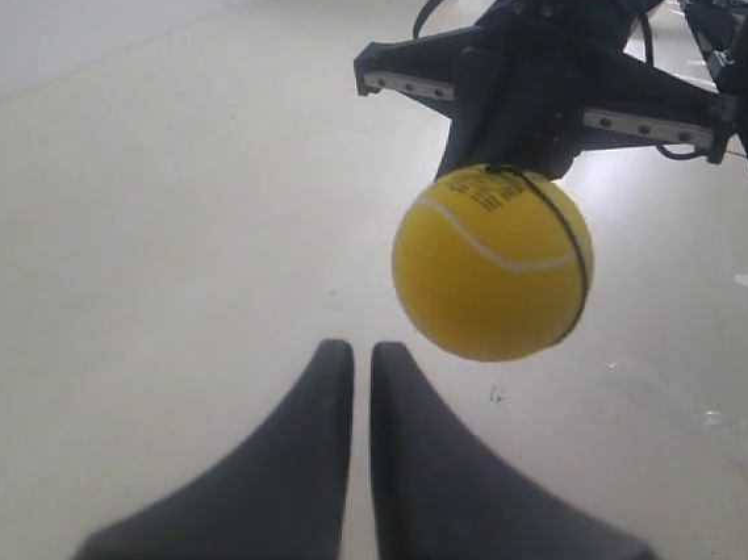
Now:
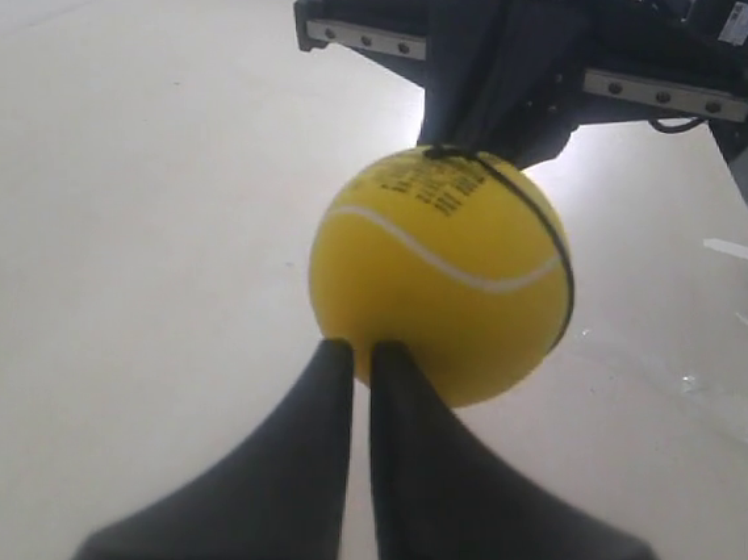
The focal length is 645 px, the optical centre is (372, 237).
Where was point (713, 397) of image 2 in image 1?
[735, 432]
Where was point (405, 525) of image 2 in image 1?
on the gripper
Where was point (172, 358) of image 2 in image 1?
[225, 376]
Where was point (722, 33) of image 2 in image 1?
out of view
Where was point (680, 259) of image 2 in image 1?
[710, 295]
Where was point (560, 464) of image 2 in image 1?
[582, 490]
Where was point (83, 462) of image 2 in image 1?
[146, 467]
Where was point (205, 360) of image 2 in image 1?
[254, 379]
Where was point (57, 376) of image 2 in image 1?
[123, 389]
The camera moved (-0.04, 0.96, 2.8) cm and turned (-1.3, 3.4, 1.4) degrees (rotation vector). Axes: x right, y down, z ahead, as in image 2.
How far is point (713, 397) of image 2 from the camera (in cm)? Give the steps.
In image 1: (735, 432)
Lens distortion: small
Corrected for the turn = (735, 432) rotated by (1.3, -3.4, -1.4) degrees = (688, 402)
Parallax in x = 688 − 713 = -25 px
Pixels from centre = 688 − 372 = 316 px
Depth = (focal length × move right − pixels from centre × move ahead) / parallax = (645 × (-0.04) − 316 × 2.8) / (-25) = (-25.8 − 884.8) / (-25) = -910.6 / (-25) = 36.4 cm
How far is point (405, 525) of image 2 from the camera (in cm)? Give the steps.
In image 1: it moves with the camera, so can't triangulate
Estimated depth ≈ 6.1 cm
